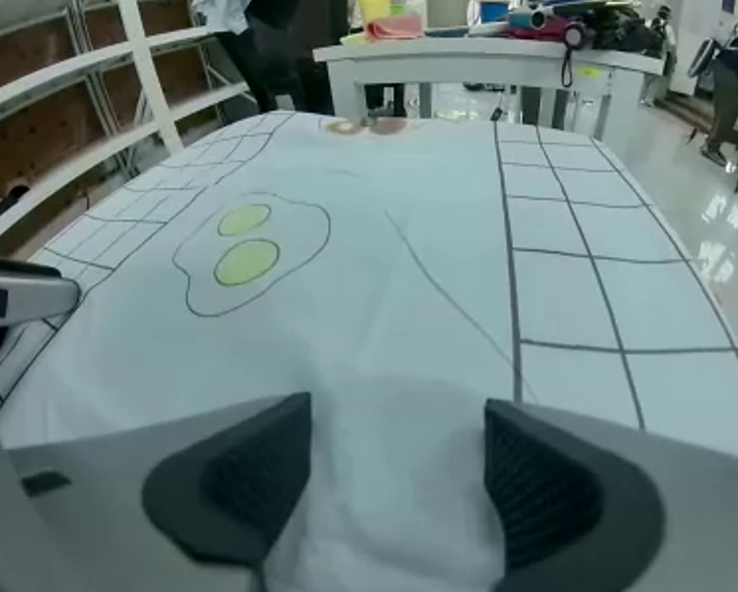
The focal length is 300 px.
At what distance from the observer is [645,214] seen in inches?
6.52

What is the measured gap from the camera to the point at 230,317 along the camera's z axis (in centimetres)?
16.4

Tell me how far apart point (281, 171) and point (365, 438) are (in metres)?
0.28

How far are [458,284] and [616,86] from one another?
18.99 inches

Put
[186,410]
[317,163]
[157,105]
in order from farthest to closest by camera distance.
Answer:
[157,105] > [317,163] > [186,410]

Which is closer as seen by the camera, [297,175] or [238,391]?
[238,391]

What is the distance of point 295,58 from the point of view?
70.8 cm

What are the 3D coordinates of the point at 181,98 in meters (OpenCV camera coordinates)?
(-1.486, -1.460, 1.810)

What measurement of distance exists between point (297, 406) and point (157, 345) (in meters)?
0.12

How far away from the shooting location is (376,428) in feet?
0.37

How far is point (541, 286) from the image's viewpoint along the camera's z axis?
0.476 ft

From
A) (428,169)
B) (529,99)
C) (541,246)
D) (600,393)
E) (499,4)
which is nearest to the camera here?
(600,393)

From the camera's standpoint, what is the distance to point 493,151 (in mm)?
269

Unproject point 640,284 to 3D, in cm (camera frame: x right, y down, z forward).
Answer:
(15.2, -0.2, 13.0)

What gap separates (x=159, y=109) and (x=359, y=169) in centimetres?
165.4

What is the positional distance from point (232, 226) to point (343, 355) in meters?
0.16

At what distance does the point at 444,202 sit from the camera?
21.4 cm

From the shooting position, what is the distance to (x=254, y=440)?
7.2 cm

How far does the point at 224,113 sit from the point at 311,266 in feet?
9.05

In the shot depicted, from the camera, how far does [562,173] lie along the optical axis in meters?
0.22

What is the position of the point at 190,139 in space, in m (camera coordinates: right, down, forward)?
(-1.468, -1.214, 2.044)

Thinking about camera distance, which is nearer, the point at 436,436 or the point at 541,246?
the point at 436,436

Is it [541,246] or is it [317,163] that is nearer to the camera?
[541,246]
